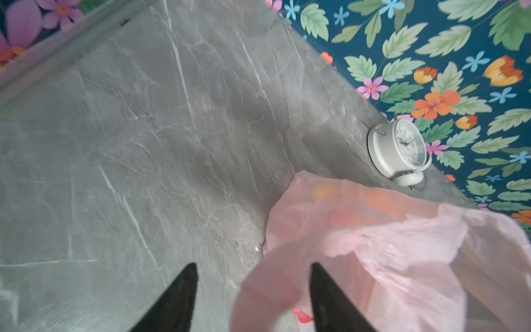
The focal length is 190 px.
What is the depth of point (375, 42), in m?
0.39
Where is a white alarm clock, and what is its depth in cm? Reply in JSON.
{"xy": [401, 158], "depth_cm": 35.8}
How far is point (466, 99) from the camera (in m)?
0.40
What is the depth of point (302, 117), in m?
0.35
